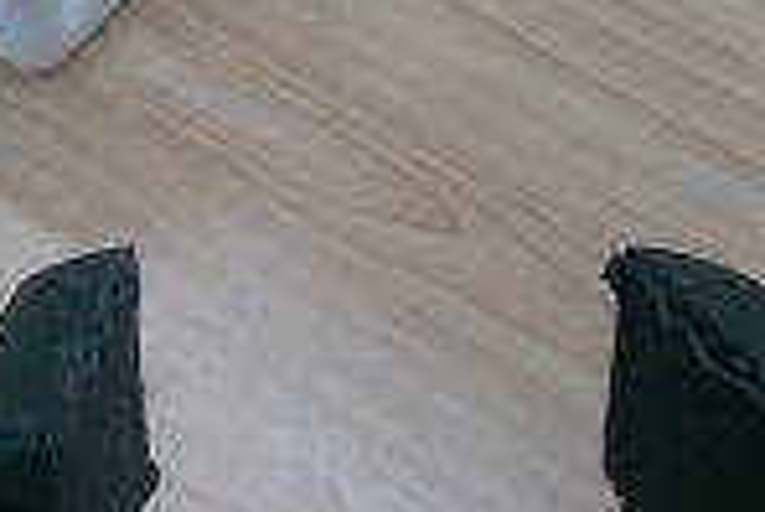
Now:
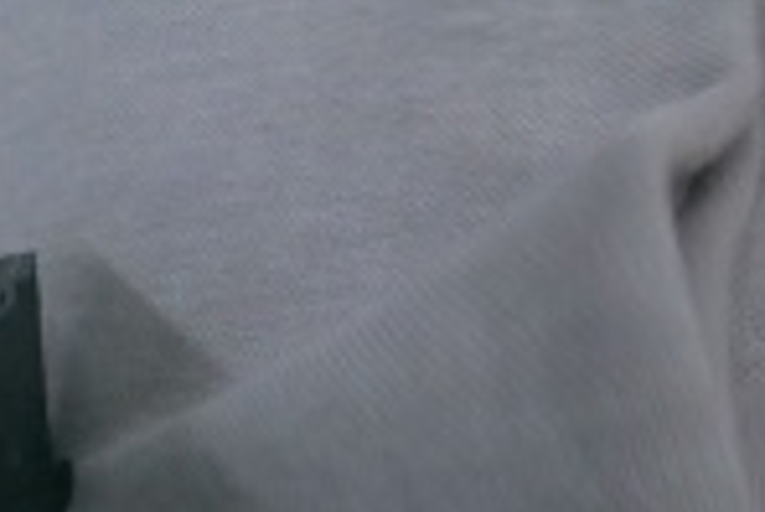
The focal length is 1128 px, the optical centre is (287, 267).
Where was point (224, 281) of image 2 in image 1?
out of view
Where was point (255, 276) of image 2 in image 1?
out of view
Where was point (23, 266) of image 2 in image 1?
on the gripper
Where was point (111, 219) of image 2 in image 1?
out of view
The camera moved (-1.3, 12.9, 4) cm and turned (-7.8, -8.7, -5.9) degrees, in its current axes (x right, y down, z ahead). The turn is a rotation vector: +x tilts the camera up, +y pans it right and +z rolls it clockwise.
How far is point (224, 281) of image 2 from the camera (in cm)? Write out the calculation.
Same point in image 1: out of view, so can't triangulate
Depth by eye ~ 10.0 cm
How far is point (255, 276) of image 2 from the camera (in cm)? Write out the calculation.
Same point in image 1: out of view, so can't triangulate
Depth by eye ~ 10.0 cm
